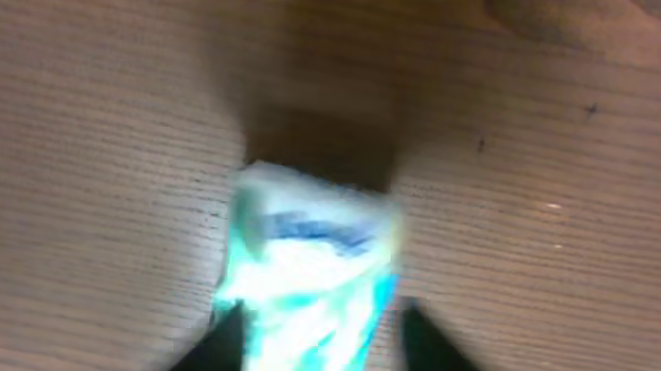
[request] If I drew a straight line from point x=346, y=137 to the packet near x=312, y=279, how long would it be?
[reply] 4.8 centimeters
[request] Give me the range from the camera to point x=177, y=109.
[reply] 12.0 centimeters
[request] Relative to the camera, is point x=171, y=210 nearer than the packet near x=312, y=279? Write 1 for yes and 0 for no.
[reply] 0
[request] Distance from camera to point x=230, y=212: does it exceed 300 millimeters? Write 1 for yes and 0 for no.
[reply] 0
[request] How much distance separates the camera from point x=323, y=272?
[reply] 10.9 centimeters
